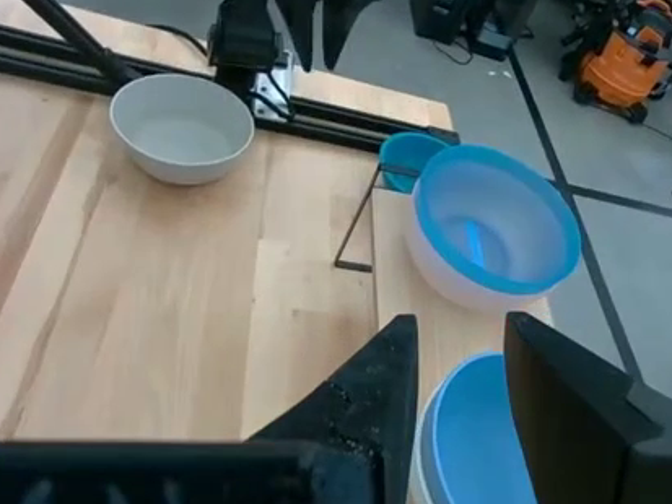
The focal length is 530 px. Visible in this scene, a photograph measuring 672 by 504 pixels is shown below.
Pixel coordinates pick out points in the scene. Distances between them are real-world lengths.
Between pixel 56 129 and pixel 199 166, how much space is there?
0.663ft

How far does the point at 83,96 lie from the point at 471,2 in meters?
2.701

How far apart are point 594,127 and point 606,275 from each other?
117.3cm

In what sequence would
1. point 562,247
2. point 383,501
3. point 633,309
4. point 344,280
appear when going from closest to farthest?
1. point 383,501
2. point 562,247
3. point 344,280
4. point 633,309

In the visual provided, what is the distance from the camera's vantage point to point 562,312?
6.341 feet

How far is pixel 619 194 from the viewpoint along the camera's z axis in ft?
8.287

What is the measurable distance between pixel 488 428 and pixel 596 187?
2474mm

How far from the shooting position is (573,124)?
284.7 centimetres

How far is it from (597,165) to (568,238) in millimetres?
2483

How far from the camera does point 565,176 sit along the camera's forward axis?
8.200 feet

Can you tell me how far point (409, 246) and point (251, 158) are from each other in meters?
0.344

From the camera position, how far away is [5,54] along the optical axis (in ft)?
2.460

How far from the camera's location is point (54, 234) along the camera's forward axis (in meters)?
0.619

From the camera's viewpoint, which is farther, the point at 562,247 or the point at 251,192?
the point at 251,192

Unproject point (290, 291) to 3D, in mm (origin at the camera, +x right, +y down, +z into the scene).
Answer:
(-52, 48, 651)

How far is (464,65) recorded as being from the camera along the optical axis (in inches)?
114.81

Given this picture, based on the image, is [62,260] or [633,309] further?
[633,309]

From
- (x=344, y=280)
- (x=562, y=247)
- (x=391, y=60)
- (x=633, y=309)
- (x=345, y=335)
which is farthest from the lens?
(x=391, y=60)

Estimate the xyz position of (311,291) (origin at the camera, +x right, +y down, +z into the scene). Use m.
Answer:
(-0.028, 0.049, 0.660)

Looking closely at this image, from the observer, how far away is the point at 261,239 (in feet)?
2.261

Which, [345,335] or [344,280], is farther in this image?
[344,280]

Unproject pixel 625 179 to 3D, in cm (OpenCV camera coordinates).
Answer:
(155.0, -38.8, 263.1)

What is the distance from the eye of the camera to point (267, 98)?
825 mm
